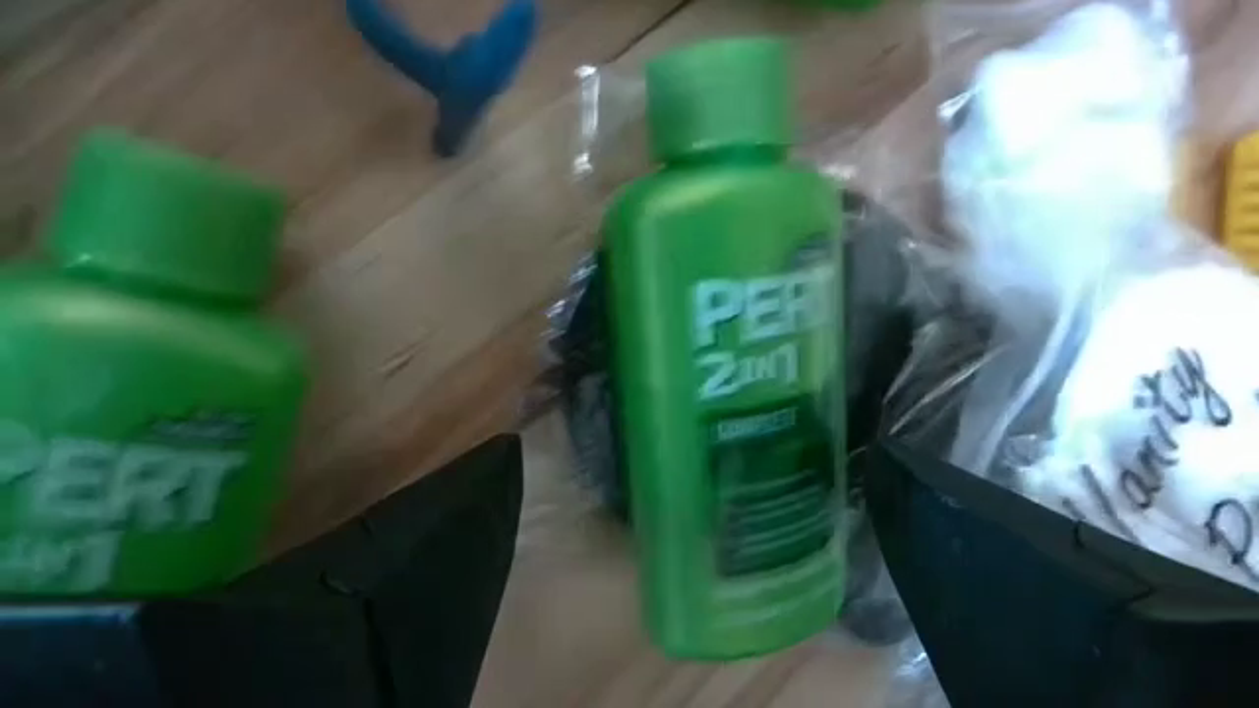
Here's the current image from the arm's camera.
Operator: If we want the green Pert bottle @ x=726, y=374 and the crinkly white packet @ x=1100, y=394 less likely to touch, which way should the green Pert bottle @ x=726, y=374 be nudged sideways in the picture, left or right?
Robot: Left
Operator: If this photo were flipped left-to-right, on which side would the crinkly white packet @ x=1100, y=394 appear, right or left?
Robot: Left
